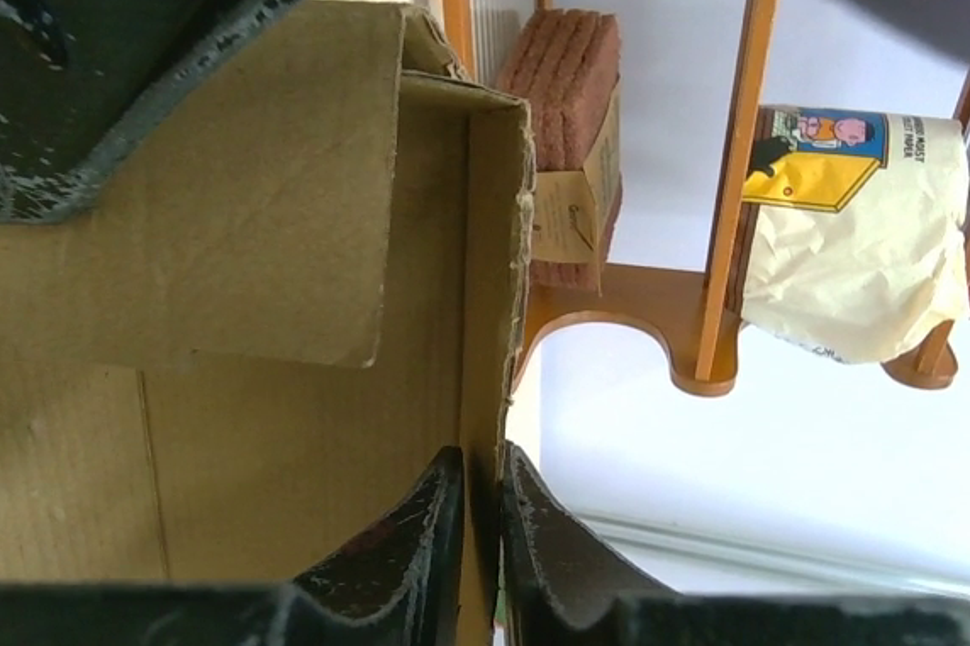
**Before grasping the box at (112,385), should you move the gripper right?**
Nope

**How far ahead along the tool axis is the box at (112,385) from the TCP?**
2.0 cm

